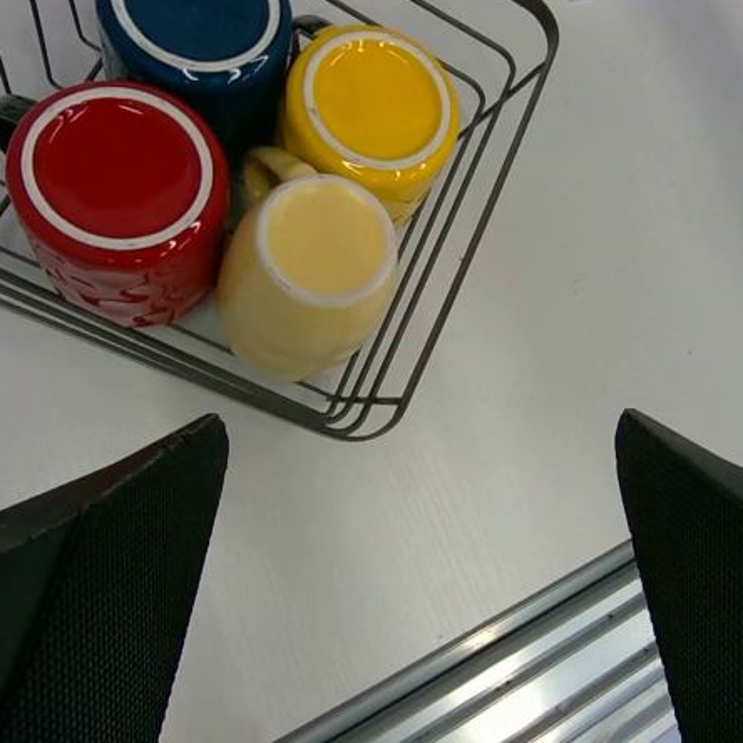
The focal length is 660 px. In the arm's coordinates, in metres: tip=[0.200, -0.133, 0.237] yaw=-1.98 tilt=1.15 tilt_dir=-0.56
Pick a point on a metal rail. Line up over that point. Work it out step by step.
Metal rail: pixel (584, 630)
Spot straight below the gripper: (294, 474)
Gap right in the image: about 0.178 m
Gap up in the image: about -0.092 m
Image right, in the arm's axes = (cos(yaw), sin(yaw)) = (cos(-1.98), sin(-1.98)) = (-0.398, -0.917)
Image up, in the arm's axes = (-sin(yaw), cos(yaw)) = (0.917, -0.398)
Move = gap right * image right + gap up * image up = 0.178 * (-0.398, -0.917) + (-0.092) * (0.917, -0.398) = (-0.155, -0.127) m
New position = tip + move = (0.200, -0.133) + (-0.155, -0.127) = (0.045, -0.260) m
Length of the move = sqrt((-0.155)^2 + (-0.127)^2) = 0.200 m
Lined up before moving (within 0.02 m)? 0.200 >= 0.02, so no
